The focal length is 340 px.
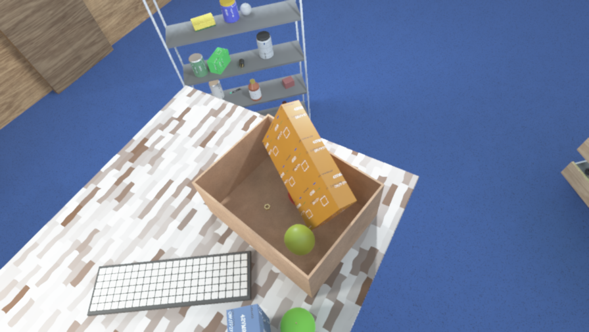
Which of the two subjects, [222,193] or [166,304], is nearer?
[166,304]

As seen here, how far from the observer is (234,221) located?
86.9cm

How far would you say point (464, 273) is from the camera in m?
1.678

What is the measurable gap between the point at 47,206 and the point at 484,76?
9.843 ft

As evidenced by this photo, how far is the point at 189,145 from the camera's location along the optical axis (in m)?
1.201

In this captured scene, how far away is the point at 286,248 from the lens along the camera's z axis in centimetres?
95.7

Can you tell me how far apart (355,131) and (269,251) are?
5.047ft

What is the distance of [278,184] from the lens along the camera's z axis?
107.7 cm

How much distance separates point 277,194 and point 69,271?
0.633 metres

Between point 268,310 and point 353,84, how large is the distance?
1920mm

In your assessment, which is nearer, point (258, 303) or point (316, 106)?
point (258, 303)

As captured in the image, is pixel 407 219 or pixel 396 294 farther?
pixel 407 219

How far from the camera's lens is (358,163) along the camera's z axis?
43.19 inches

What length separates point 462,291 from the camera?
64.27 inches

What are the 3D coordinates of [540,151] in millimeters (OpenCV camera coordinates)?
(1452, -83, 2019)

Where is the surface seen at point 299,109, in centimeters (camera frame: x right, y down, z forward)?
(1.2, -14.3, 85.8)

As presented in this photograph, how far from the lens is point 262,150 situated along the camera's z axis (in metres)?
1.091
